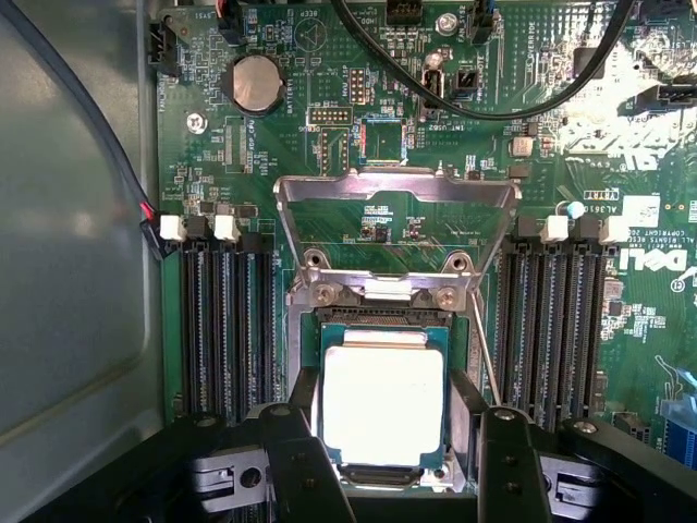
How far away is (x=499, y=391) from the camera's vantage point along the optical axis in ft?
0.548

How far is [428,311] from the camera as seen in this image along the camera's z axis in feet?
0.534

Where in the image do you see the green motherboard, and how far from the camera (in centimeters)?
[271,163], 16.7 centimeters

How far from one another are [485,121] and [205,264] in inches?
4.75

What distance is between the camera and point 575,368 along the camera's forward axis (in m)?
0.164

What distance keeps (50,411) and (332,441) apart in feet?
0.278

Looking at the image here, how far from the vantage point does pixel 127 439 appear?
0.160m

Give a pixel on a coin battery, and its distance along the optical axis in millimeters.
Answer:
[256, 82], 160 millimeters

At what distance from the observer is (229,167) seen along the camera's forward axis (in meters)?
0.169

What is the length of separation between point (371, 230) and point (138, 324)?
0.320ft

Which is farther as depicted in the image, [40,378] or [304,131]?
[304,131]

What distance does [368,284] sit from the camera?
16.3 cm

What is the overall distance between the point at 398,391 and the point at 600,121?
0.123 m

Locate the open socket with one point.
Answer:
(380, 317)

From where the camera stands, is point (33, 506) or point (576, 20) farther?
point (576, 20)

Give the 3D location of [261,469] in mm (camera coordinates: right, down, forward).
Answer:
(-20, 46, 97)

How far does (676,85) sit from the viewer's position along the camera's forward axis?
0.475 feet

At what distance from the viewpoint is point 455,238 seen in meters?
0.165

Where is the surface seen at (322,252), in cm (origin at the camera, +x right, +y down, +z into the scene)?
(-1.0, -0.6, 16.9)

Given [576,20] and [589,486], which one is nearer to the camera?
[589,486]

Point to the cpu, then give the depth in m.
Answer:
[380,405], 0.142 m
